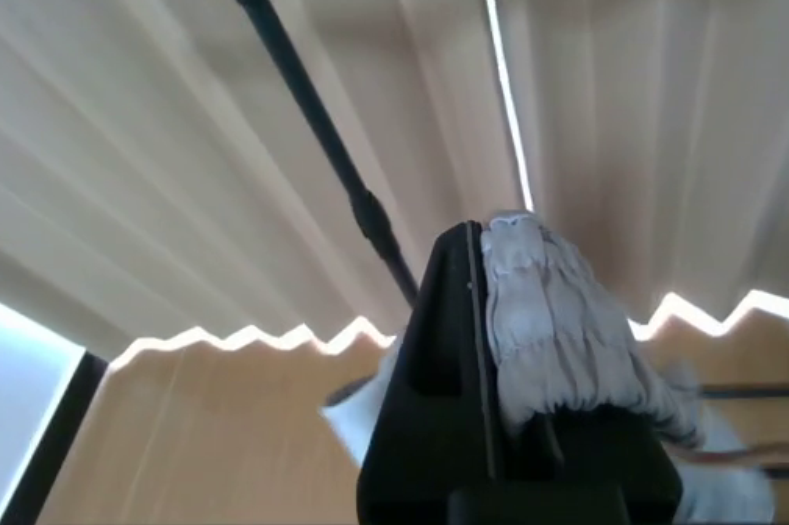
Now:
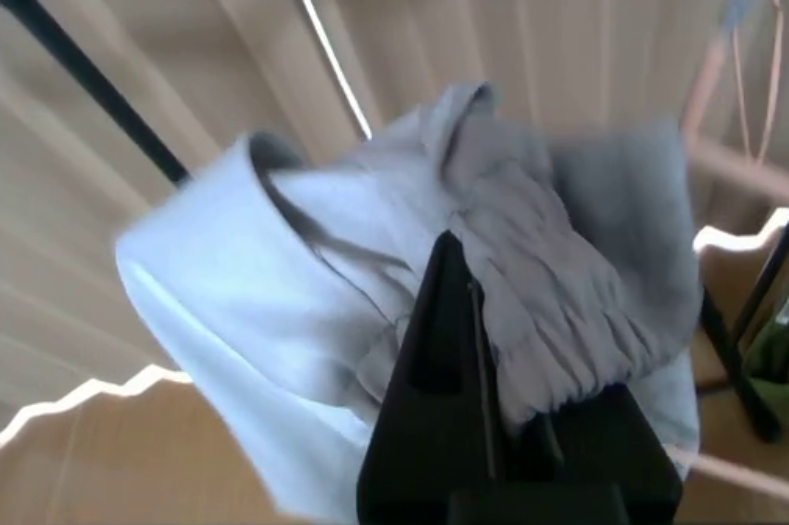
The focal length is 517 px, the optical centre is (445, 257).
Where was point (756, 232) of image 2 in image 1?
out of view
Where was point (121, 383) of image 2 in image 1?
[222, 337]
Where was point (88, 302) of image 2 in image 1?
[211, 259]
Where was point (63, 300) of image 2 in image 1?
[190, 254]
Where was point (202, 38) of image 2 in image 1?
[374, 28]
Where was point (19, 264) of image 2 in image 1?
[161, 217]
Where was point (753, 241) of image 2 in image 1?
out of view
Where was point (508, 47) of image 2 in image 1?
[690, 70]
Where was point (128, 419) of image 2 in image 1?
[225, 369]
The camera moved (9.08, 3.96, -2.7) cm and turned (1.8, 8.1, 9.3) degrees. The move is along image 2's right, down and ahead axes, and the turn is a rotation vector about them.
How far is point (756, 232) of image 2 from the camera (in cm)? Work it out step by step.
Match in image 1: out of view, so can't triangulate
Depth by eye ≈ 120.0 cm
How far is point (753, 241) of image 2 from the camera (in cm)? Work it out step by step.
Match in image 1: out of view, so can't triangulate
Depth by eye ≈ 120.2 cm
